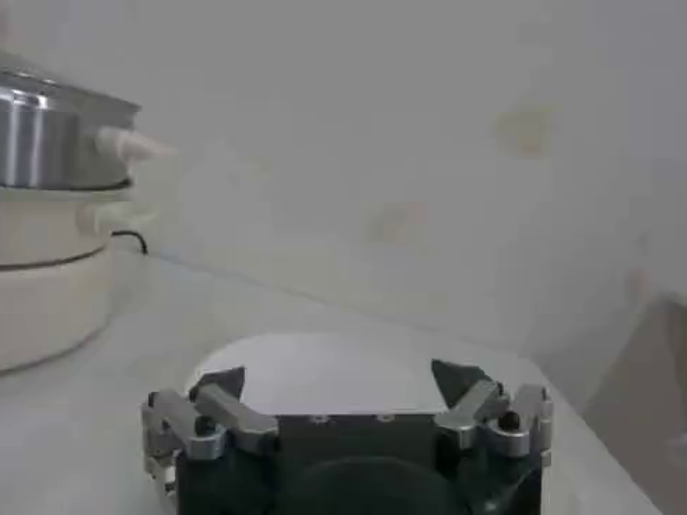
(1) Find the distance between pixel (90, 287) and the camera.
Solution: Approx. 380mm
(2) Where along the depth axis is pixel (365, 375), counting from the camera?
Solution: Approx. 467mm
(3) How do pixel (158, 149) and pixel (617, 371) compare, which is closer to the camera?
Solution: Pixel (158, 149)
